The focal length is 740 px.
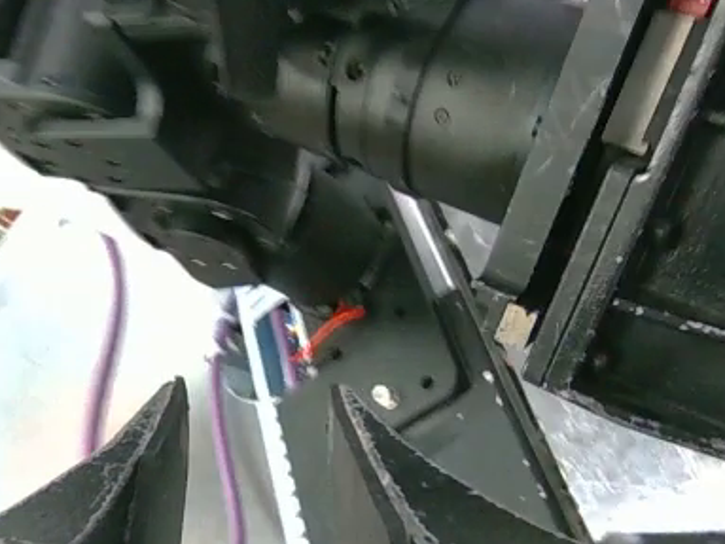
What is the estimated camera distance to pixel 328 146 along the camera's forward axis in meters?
0.21

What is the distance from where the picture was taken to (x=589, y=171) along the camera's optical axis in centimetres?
16.4

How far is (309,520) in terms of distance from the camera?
0.35 meters

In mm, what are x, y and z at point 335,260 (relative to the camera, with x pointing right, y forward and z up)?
(-13, 344, 5)

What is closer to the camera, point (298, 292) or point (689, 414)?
point (689, 414)

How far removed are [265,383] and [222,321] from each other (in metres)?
0.06

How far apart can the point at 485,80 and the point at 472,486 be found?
18.8 centimetres

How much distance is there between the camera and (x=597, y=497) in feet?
0.92

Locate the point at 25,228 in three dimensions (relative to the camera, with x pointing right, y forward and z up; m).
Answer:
(-0.326, 0.686, 0.043)

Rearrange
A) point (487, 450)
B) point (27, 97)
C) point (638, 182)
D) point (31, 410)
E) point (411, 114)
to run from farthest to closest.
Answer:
point (31, 410) > point (487, 450) > point (27, 97) > point (411, 114) > point (638, 182)

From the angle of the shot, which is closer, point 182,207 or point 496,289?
point 496,289

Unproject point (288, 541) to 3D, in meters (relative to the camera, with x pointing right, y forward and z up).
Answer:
(-0.036, 0.352, -0.130)

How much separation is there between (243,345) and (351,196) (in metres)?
0.13

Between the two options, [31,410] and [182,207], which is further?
[31,410]

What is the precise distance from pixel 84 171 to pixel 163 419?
0.15 m

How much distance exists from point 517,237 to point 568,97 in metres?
0.03

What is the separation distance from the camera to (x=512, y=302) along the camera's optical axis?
0.17m

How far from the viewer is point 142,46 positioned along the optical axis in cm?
20.1

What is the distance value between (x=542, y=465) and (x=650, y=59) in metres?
0.19

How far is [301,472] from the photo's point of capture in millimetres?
362

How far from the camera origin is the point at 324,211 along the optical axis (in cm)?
32.9

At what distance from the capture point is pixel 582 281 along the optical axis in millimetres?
157

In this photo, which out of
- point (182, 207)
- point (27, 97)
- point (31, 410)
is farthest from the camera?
point (31, 410)
